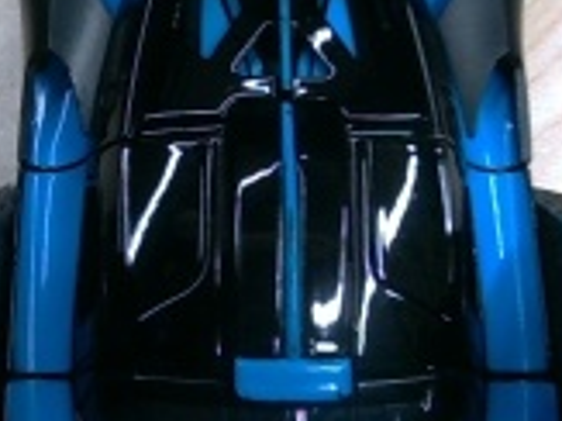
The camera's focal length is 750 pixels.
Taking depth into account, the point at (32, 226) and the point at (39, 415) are 2 centimeters apart.
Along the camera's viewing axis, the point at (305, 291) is 8 centimeters out.
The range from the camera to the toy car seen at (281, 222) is 8 centimeters.
